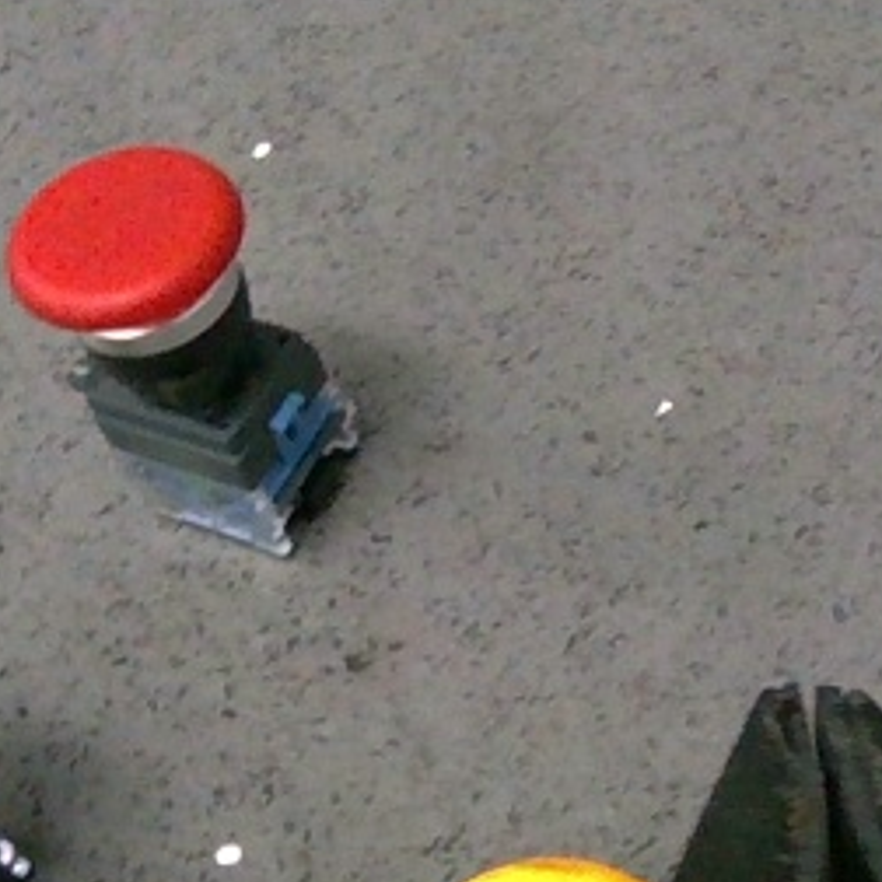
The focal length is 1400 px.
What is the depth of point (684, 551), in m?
0.277
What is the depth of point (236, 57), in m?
0.375
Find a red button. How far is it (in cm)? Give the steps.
Position in the image: (131, 236)
Endpoints: (12, 239), (239, 239)
Size in pixels = 239 - 12 = 227 px
True size ≈ 3.7 cm
Depth = focal length · true size / size in pixels = 1400 · 3.7 / 227 = 22.8 cm
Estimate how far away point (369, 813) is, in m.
0.247
